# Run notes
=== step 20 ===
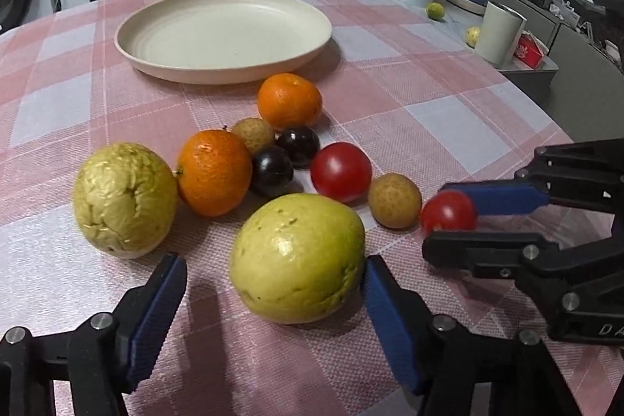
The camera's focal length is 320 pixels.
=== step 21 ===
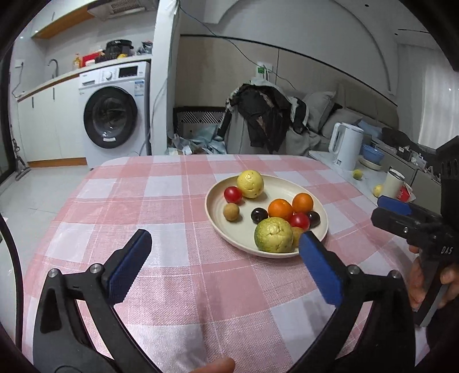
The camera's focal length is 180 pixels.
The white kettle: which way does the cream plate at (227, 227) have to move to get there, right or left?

right

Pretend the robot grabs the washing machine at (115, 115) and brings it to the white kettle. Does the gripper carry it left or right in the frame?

right

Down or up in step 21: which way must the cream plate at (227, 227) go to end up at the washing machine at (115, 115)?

up

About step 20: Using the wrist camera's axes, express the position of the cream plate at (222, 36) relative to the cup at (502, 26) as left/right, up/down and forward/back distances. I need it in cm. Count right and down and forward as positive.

-50.5, 15.9, -17.0

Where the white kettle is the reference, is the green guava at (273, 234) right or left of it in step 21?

left

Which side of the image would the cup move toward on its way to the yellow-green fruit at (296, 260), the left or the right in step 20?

left

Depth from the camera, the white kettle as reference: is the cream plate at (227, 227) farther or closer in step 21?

closer

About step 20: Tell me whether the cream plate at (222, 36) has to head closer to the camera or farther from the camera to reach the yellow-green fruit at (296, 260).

closer

